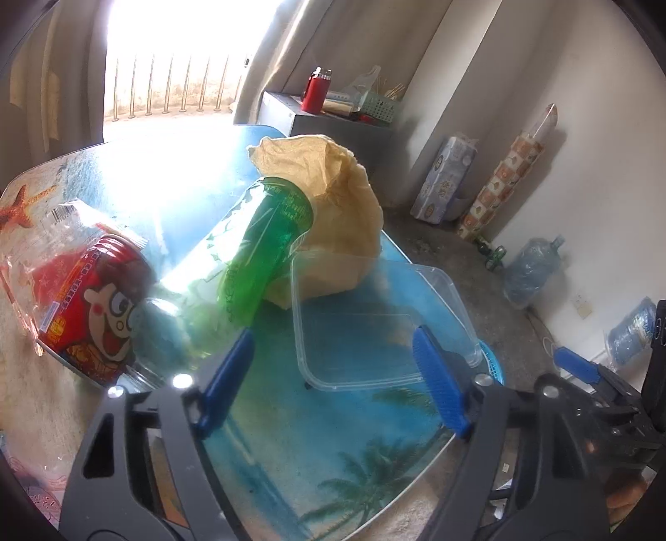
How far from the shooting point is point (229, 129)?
1.331 ft

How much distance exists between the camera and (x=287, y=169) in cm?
23.0

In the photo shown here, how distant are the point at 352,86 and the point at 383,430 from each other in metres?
1.300

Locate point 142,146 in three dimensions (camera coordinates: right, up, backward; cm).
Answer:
(-30.9, 19.2, -29.3)

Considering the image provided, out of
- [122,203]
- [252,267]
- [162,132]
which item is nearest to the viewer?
[252,267]

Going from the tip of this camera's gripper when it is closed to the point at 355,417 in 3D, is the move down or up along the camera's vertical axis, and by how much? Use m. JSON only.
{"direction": "down", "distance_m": 0.080}

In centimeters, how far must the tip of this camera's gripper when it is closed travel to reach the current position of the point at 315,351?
7.6

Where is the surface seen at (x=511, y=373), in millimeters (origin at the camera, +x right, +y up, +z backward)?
(800, -489, -881)

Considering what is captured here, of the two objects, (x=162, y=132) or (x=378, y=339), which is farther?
(x=162, y=132)

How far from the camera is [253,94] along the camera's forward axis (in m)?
0.963

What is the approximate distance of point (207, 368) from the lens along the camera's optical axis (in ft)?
0.246

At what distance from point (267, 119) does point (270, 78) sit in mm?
210

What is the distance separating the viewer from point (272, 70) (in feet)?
2.854

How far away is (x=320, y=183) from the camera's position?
0.243 meters

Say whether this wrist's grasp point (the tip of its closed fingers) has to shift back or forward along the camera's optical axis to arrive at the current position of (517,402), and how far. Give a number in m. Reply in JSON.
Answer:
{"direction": "back", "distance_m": 0.072}

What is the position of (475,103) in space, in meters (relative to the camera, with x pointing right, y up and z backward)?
(0.765, 0.875, -1.027)

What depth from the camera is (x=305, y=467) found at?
0.132 m

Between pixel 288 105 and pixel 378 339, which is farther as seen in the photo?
pixel 288 105

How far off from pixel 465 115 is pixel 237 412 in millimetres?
1504

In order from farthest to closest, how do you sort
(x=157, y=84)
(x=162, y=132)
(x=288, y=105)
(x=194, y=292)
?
1. (x=157, y=84)
2. (x=288, y=105)
3. (x=162, y=132)
4. (x=194, y=292)

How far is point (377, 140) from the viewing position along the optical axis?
111.5cm

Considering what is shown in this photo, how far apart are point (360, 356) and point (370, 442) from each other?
0.075 metres

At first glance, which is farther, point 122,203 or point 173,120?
point 173,120

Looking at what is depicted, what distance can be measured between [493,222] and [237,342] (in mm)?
1790

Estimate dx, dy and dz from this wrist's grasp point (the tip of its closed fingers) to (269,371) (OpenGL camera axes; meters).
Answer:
(-0.047, -0.043, -0.042)

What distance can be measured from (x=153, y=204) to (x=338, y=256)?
0.217 meters

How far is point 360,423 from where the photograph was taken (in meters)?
0.166
